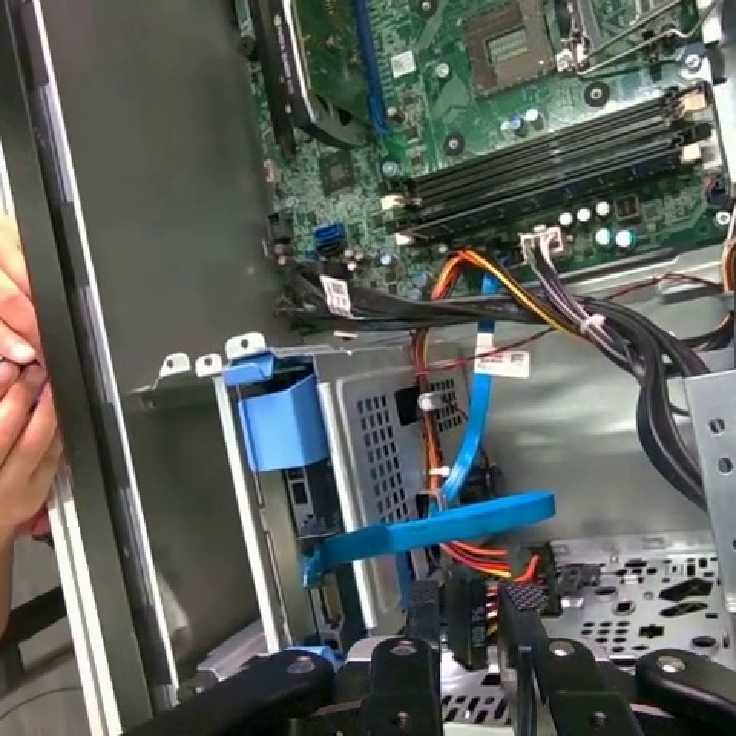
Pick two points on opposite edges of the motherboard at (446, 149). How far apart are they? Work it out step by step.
Actual size ≈ 25.6 cm
Endpoints: (262, 149), (718, 149)
Size in pixels = 718 - 262 = 456 px
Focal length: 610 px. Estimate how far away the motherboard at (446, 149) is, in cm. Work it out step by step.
Depth = focal length * actual size / size in pixels = 610 * 25.6 / 456 = 34.2 cm
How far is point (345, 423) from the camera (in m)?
0.224
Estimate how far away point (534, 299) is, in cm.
26.0
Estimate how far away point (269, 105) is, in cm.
35.9
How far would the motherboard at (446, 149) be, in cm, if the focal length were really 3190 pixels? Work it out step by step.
Depth = focal length * actual size / size in pixels = 3190 * 25.6 / 456 = 179.1 cm
